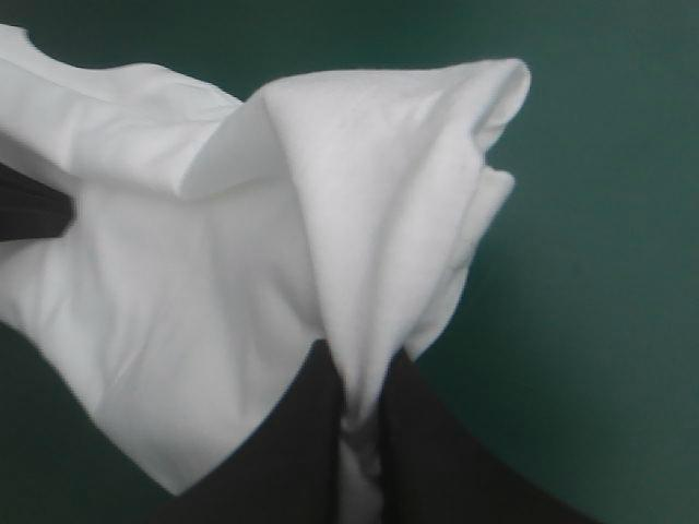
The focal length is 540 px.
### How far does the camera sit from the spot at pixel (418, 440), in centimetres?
Approx. 7.9 centimetres

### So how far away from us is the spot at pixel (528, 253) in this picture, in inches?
Approx. 9.4 inches

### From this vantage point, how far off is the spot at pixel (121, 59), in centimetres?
Approx. 31.9 centimetres

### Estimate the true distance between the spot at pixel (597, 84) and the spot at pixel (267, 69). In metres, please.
Approx. 0.163 metres

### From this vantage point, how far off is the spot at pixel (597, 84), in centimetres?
Approx. 24.1 centimetres

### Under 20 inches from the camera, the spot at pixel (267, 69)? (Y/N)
Y

